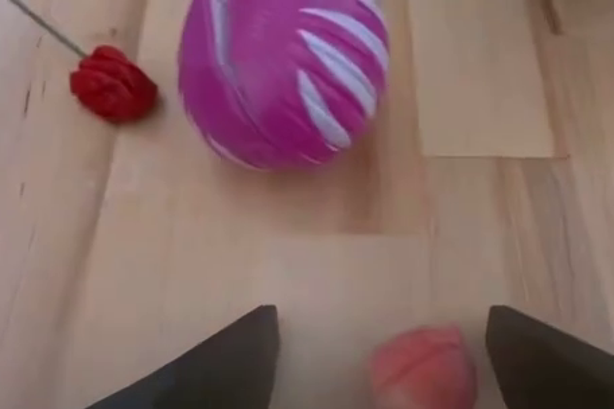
1. After rotating the image a quarter turn to the right, would the small pink knobbly toy fruit at x=422, y=384 sit above or below the purple striped ball?
Below
2. Approaching the small pink knobbly toy fruit at x=422, y=384 to sweep it over to the purple striped ball: come at it from the right or left, in camera terms?
Right
